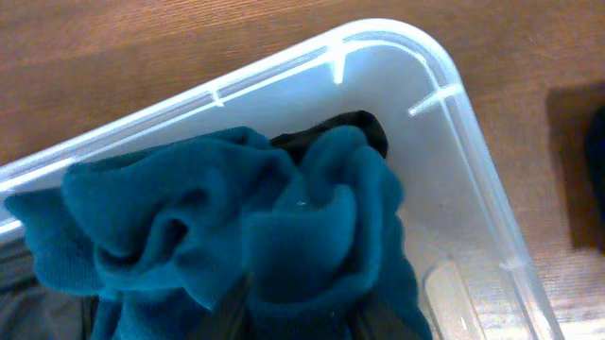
1. Determine the lateral and vertical displacement of the end effector required to align it with the black garment at (44, 314) in the end effector's frame.
left by 0.151 m; down by 0.083 m
2. Need to align with the teal garment at (316, 253): what's my horizontal and vertical correction?
right by 0.004 m; up by 0.020 m
3. From the fingertips, how far forward (along the gripper axis) is the black garment at (44, 314)?
roughly 0.052 m
